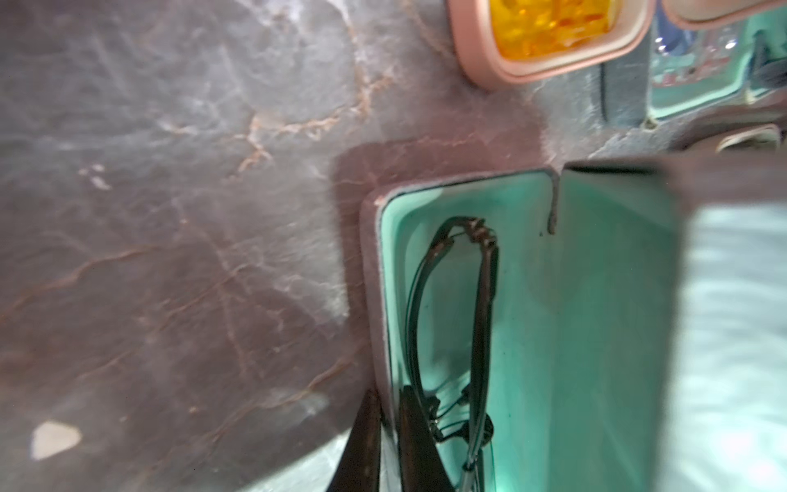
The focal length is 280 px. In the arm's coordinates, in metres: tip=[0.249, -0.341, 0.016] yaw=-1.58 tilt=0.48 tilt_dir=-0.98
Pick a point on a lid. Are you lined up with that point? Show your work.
Lid: at (714, 17)
Spot straight below the gripper: (390, 400)
Error right in the picture ≈ 0.092 m
Error up in the picture ≈ 0.113 m
Picture right, in the arm's axes = (cos(yaw), sin(yaw)) = (cos(-1.58), sin(-1.58)) = (-0.009, -1.000)
Picture up, in the arm's axes = (-sin(yaw), cos(yaw)) = (1.000, -0.009)
Move = error right × picture right + error up × picture up = 0.092 × (-0.009, -1.000) + 0.113 × (1.000, -0.009) = (0.112, -0.093) m
New position = tip + move = (0.249, -0.341) + (0.112, -0.093) = (0.361, -0.434) m
Distance to move = √(0.112² + (-0.093)²) = 0.146 m
Lined up (within 0.02 m)? 0.146 ≥ 0.02, so no
